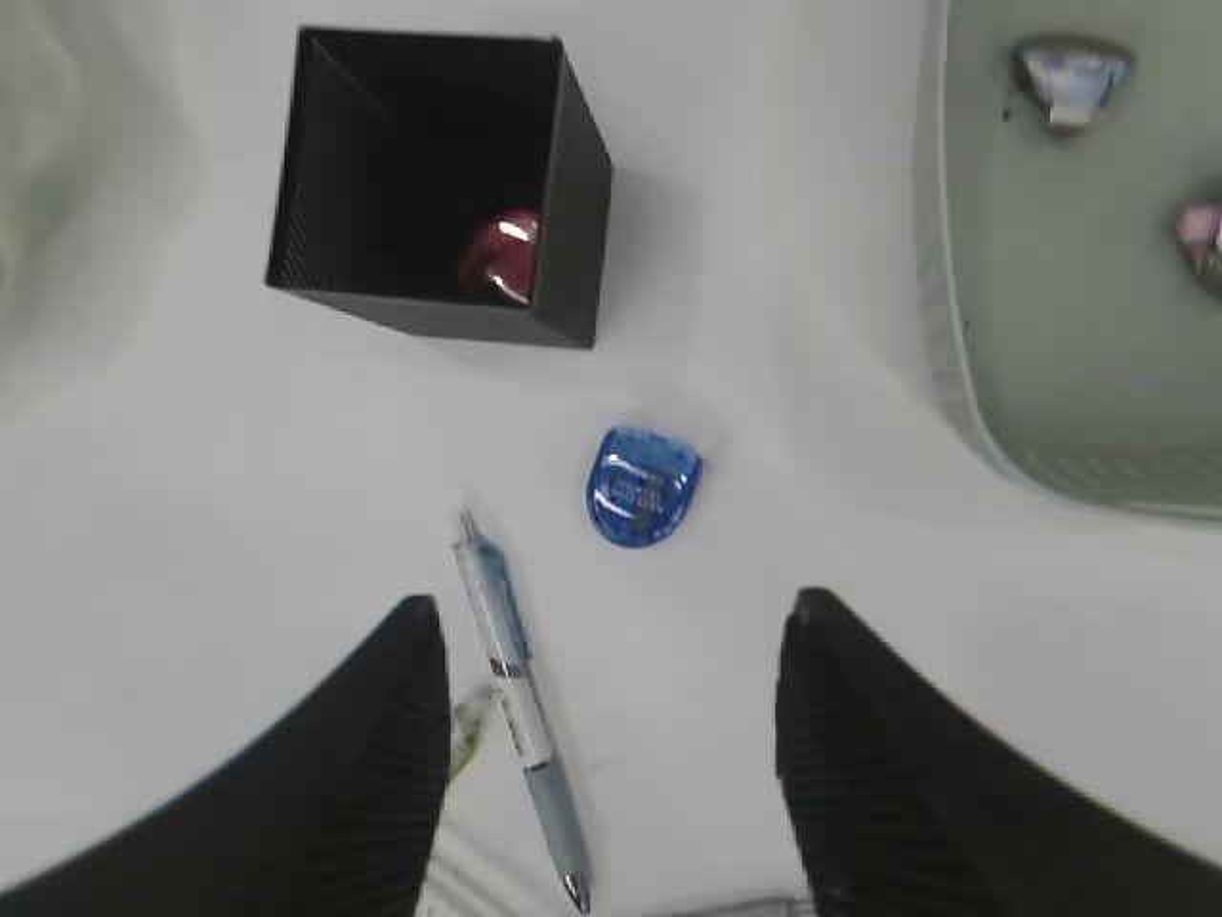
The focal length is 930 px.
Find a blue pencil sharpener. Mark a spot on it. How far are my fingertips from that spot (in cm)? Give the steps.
Where the fingertips would meet: pixel (605, 619), depth ≈ 12.1 cm
Blue pencil sharpener: pixel (642, 490), depth ≈ 32.4 cm
Forward = object depth - fingertip depth = 32.4 - 12.1 = 20.3 cm
Right of the fingertips ≈ 1.1 cm
Down from the fingertips ≈ -0.2 cm
Total distance = sqrt(forward^2 + right^2 + down^2) = sqrt(20.3^2 + 1.1^2 + (-0.2)^2) = 20.3 cm
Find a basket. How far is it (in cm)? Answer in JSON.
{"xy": [940, 287], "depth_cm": 25.1}
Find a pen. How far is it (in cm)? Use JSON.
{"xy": [514, 705], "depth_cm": 33.4}
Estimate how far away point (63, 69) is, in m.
0.369
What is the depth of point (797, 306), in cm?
33.5
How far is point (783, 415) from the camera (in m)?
0.334
